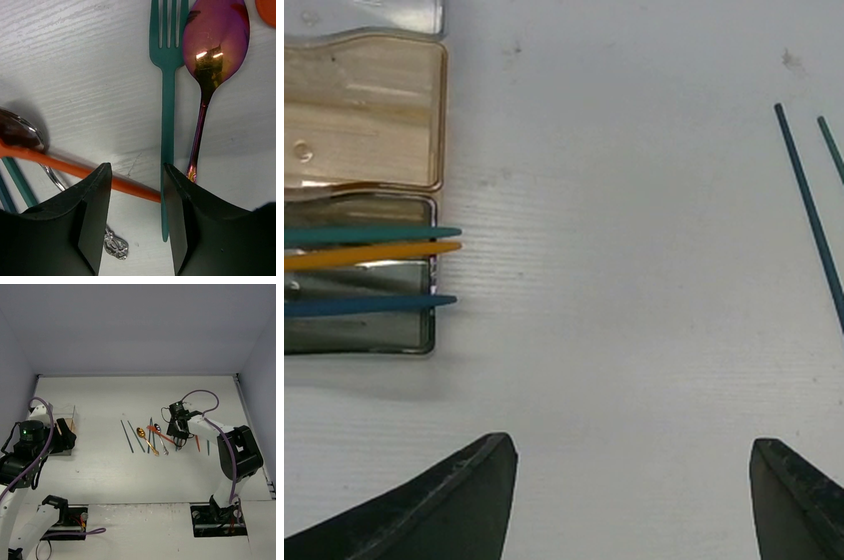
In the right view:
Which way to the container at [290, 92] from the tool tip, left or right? left
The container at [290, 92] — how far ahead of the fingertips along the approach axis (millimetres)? ~268 millimeters
